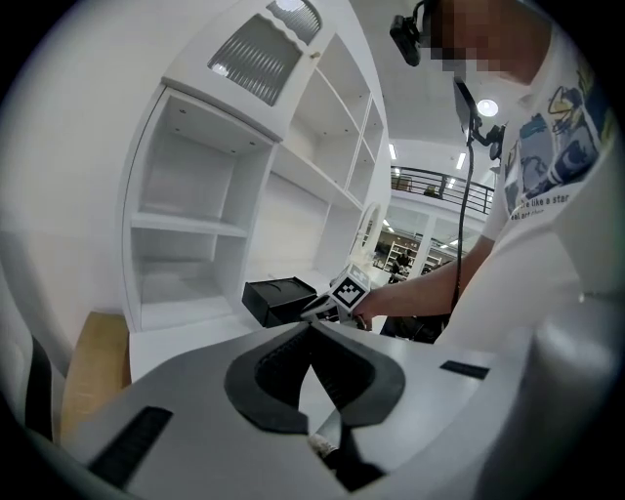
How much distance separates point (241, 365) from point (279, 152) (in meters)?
0.47

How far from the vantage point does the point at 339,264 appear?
966 mm

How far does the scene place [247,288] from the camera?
0.45 metres

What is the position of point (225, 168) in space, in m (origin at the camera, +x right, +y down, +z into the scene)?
(-0.296, -0.287, 0.430)

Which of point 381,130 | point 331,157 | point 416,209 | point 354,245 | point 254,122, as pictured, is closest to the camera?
point 254,122

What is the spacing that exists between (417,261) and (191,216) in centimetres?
443.1

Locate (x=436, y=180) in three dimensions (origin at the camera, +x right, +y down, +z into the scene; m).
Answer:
(3.504, -1.987, 3.154)

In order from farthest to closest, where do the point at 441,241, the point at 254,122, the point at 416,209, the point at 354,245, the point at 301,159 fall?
the point at 441,241, the point at 416,209, the point at 354,245, the point at 301,159, the point at 254,122

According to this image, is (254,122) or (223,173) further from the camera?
(223,173)

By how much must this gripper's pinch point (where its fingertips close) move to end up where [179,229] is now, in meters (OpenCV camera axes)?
(-0.266, -0.097, 0.122)

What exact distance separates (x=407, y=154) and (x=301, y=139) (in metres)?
4.92

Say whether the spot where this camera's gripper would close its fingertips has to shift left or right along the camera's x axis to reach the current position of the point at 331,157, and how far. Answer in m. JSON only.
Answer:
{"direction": "right", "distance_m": 0.096}

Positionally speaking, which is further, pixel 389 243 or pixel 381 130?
pixel 389 243

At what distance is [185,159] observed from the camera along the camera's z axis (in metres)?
0.33

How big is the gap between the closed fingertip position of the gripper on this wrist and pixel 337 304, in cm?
21.3

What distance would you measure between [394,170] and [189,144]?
5021 millimetres

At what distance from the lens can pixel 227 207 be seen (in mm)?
449

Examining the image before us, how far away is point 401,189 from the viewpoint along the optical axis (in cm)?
370.4

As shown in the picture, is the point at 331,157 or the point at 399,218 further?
the point at 399,218

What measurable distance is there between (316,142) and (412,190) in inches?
168.90

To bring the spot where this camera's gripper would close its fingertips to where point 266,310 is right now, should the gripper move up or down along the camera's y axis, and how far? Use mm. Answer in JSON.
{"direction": "down", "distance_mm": 112}

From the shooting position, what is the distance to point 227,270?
0.42m

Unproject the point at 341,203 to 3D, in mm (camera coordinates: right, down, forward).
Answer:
(186, -289, 861)

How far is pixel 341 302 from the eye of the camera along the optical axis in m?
0.30

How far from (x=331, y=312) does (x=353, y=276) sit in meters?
0.11

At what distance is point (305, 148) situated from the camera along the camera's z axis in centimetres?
65.2

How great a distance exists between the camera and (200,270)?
47.7 cm
